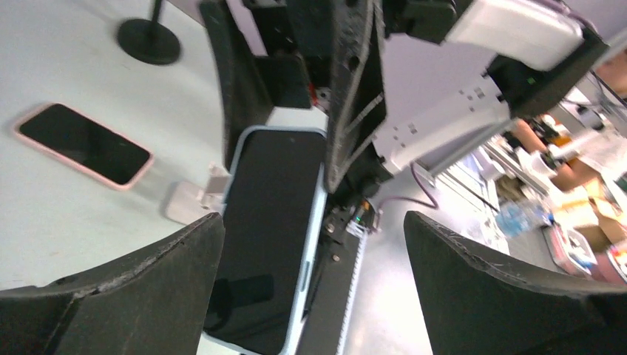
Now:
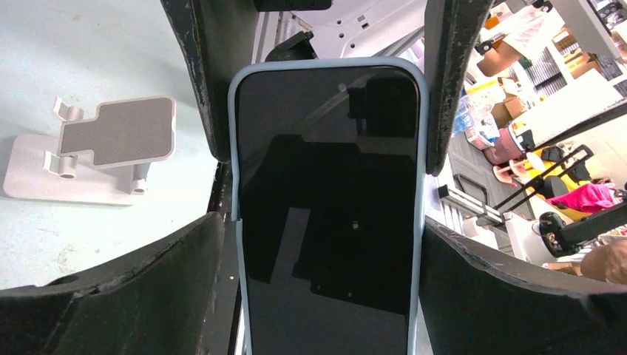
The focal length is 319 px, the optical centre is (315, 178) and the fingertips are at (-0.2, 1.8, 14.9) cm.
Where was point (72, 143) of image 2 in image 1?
[212, 188]
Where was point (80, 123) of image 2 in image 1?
[219, 176]
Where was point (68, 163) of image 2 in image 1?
[208, 200]
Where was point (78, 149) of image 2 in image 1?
[215, 192]
